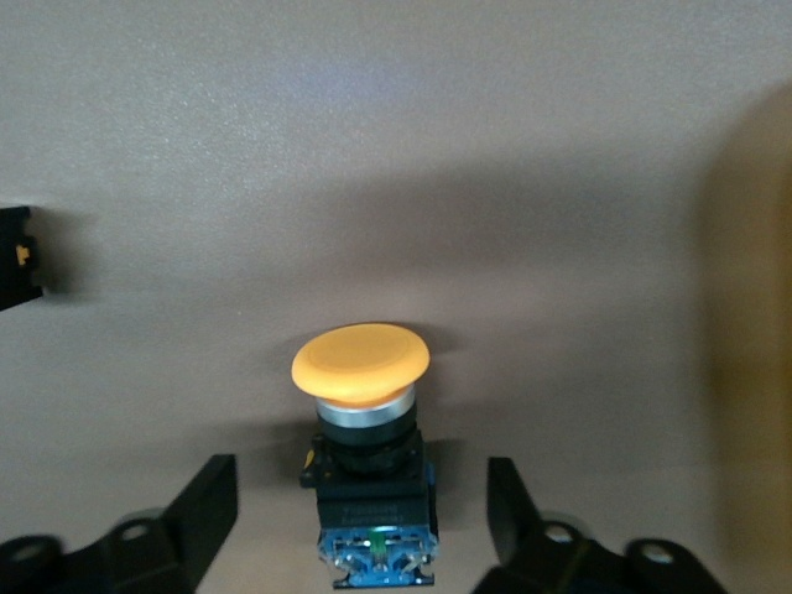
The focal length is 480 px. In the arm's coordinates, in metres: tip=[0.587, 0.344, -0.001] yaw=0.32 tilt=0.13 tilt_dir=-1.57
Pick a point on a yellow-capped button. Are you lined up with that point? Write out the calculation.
Yellow-capped button: pixel (363, 464)
Spot straight below the gripper: (367, 473)
Gap right in the picture ≈ 0.001 m
Gap up in the picture ≈ 0.020 m
Picture right, in the arm's axes = (cos(yaw), sin(yaw)) = (cos(0.32), sin(0.32)) = (0.949, 0.315)
Picture up, in the arm's axes = (-sin(yaw), cos(yaw)) = (-0.315, 0.949)
Move = gap right × picture right + gap up × picture up = 0.001 × (0.949, 0.315) + 0.020 × (-0.315, 0.949) = (-0.005, 0.019) m
New position = tip + move = (0.587, 0.344) + (-0.005, 0.019) = (0.582, 0.363) m
Distance to move = √((-0.005)² + 0.019²) = 0.01965 m
Lined up (within 0.02 m)? 0.01965 < 0.02, so yes
